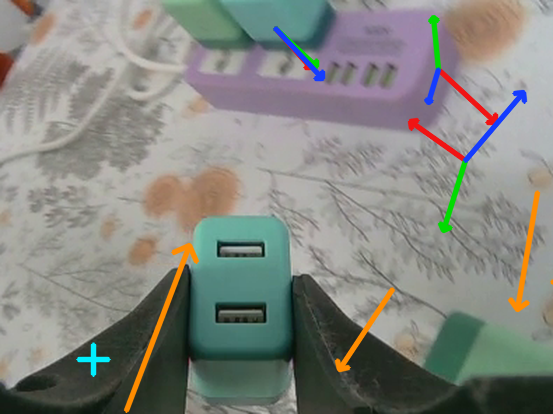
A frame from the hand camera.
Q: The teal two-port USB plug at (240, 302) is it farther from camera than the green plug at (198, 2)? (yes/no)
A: no
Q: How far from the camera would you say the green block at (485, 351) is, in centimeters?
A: 18.9cm
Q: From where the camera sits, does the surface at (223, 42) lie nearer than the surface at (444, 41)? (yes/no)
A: no
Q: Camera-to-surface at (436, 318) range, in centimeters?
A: 23.0cm
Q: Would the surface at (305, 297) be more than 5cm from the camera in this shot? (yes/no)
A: yes
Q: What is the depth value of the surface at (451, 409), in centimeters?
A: 3.9cm
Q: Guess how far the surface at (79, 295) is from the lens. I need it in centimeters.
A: 36.4cm
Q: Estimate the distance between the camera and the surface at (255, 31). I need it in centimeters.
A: 28.9cm
